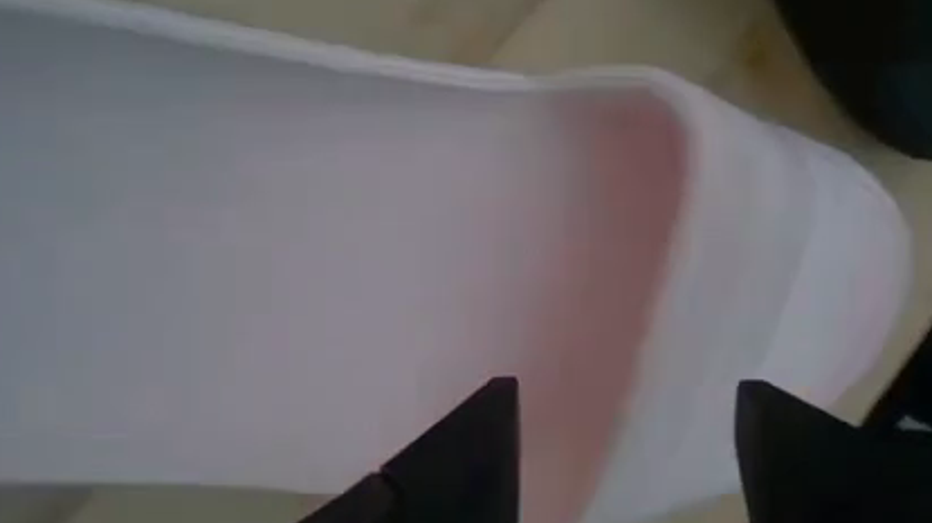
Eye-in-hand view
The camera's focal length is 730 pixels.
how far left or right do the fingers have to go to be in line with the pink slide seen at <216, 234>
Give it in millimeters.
80 millimeters left

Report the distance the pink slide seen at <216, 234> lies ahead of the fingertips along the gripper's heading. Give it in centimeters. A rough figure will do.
4 centimeters

